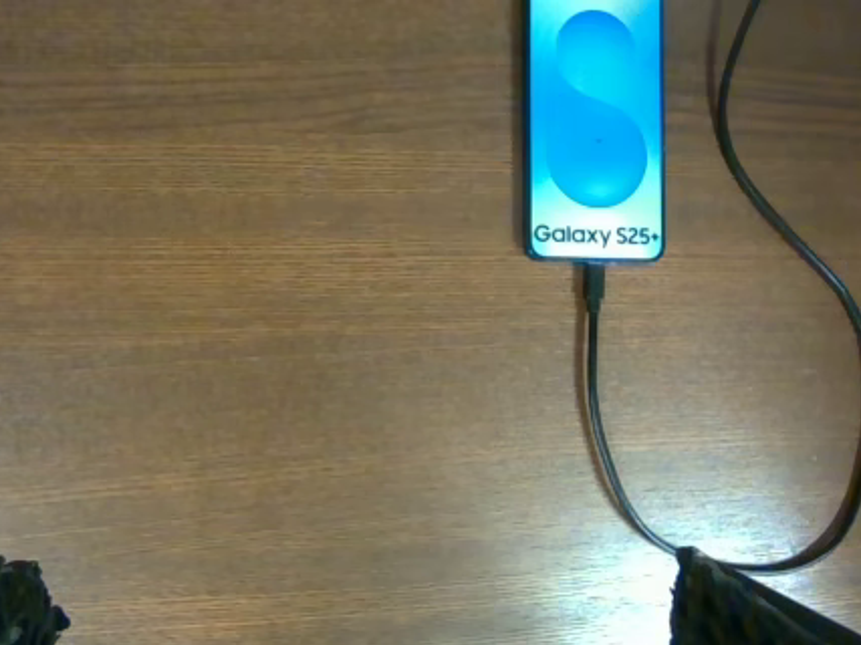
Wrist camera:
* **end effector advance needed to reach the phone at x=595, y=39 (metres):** 0.302
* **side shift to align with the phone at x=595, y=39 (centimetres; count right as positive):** +11.8
